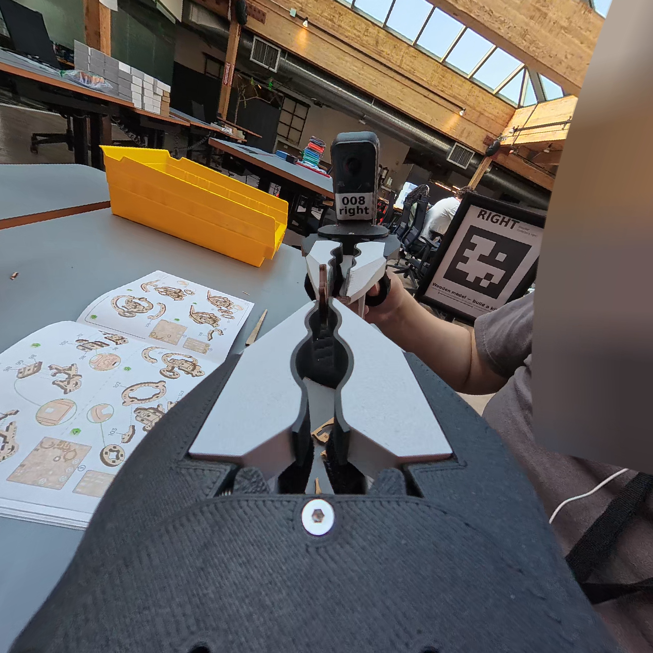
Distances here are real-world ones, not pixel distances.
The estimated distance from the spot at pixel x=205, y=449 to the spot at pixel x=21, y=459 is 185 mm.
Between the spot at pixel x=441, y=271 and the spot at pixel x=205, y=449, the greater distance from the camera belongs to the spot at pixel x=441, y=271.
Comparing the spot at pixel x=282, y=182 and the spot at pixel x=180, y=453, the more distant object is the spot at pixel x=282, y=182.
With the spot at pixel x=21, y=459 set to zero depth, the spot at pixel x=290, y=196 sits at 2388 mm.
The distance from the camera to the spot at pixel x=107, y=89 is 2099 mm.
